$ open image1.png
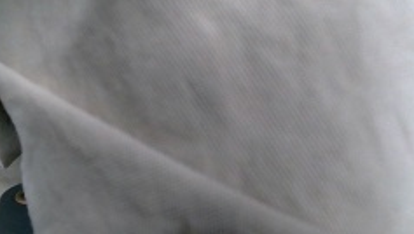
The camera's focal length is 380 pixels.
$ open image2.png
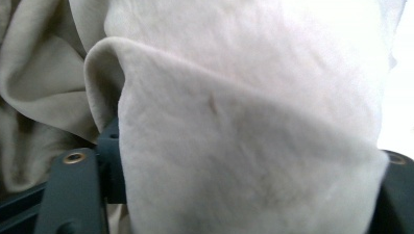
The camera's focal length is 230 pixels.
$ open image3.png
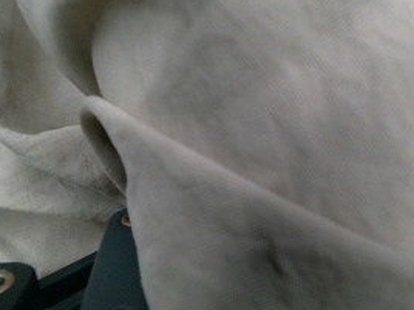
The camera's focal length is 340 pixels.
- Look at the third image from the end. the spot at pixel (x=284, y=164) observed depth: 57 mm
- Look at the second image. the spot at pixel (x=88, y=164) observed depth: 71 mm
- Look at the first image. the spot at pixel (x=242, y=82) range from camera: 57 mm
